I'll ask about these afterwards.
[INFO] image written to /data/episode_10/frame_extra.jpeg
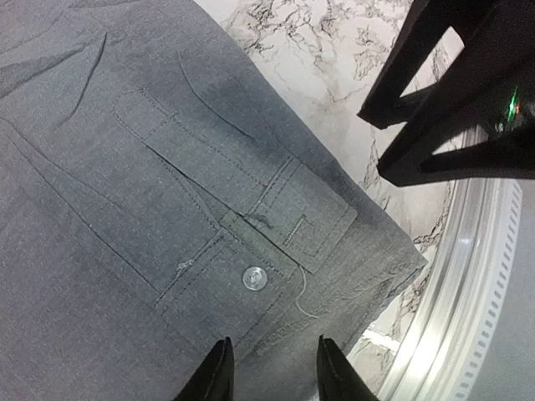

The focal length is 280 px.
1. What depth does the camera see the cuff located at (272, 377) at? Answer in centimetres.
Around 14.2 cm.
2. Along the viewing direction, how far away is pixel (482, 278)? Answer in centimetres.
It's 20.5 cm away.
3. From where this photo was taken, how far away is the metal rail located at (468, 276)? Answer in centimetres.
About 20.0 cm from the camera.
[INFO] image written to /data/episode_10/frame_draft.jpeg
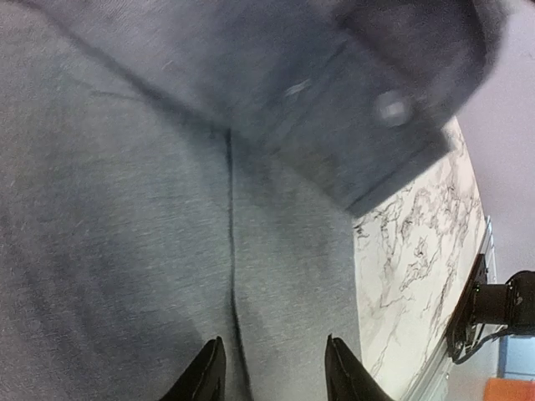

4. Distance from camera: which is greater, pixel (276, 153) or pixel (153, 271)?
Pixel (276, 153).
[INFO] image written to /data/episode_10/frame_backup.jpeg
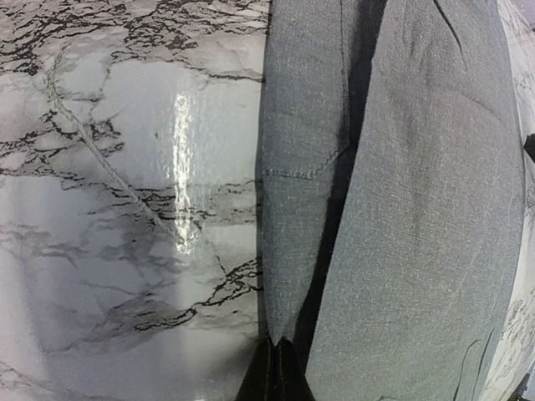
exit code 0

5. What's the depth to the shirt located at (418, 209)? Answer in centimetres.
The shirt located at (418, 209) sits about 12.5 cm away.
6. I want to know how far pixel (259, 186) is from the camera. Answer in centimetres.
9.4 cm from the camera.
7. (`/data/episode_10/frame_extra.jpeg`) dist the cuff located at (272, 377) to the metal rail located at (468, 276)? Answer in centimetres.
Around 18.4 cm, point to point.
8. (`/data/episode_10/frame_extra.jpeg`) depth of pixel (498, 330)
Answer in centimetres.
20.6 cm, roughly.
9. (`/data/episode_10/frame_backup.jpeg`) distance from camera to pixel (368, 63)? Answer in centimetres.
It's roughly 11.0 cm from the lens.
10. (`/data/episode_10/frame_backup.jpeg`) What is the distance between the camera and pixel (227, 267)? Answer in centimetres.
I'd say 9.0 cm.
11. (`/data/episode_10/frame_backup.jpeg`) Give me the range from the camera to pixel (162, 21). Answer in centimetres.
Around 7.8 cm.
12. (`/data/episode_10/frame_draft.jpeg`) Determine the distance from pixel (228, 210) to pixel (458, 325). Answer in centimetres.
Estimated: 34.4 cm.
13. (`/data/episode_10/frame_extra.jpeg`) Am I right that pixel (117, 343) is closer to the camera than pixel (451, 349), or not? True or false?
true
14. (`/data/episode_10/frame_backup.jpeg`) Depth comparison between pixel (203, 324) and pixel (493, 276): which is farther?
Pixel (493, 276), it's more distant.
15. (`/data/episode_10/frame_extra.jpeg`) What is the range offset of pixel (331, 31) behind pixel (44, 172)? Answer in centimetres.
Around 7.2 cm, I think.
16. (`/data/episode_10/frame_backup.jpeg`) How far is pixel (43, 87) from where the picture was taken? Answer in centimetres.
Approximately 6.3 cm.
